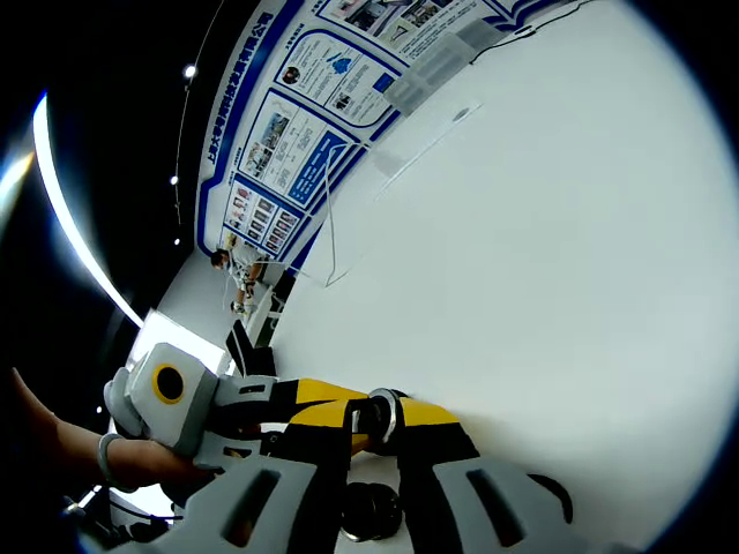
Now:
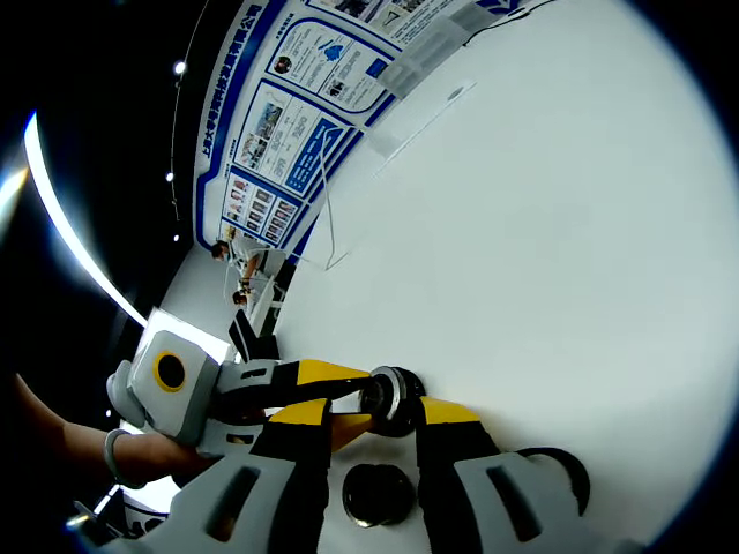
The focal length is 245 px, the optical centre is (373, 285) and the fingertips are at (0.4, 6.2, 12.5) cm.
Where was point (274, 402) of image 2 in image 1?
[272, 417]
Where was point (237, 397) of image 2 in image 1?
[235, 411]
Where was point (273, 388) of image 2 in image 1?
[271, 404]
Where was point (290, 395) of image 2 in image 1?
[288, 412]
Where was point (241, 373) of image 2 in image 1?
[240, 388]
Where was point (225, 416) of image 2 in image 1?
[222, 429]
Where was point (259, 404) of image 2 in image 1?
[256, 419]
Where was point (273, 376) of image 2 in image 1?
[271, 393]
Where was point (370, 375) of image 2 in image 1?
[368, 397]
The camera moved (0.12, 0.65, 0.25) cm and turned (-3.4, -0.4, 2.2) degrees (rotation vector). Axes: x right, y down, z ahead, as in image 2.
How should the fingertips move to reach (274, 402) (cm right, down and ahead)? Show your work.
Same point in image 1: (272, 417)
Lens distortion: too large to triangulate
Estimated depth ≈ 15.0 cm
Right of the camera ≈ -7.1 cm
Down from the camera ≈ 8.3 cm
From the fingertips = (right, down, depth) − fingertips = (-7.1, 8.3, 15.0) − (0.4, 6.2, 12.5) = (-7.5, 2.1, 2.5) cm
Would the fingertips close on that exact spot? no
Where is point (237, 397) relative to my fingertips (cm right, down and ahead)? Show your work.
Same point in image 1: (235, 411)
Lens distortion: too large to triangulate
Estimated depth ≈ 14.2 cm
Right of the camera ≈ -9.8 cm
Down from the camera ≈ 8.0 cm
From the fingertips = (right, down, depth) − fingertips = (-9.8, 8.0, 14.2) − (0.4, 6.2, 12.5) = (-10.2, 1.8, 1.7) cm
Would the fingertips close on that exact spot? no
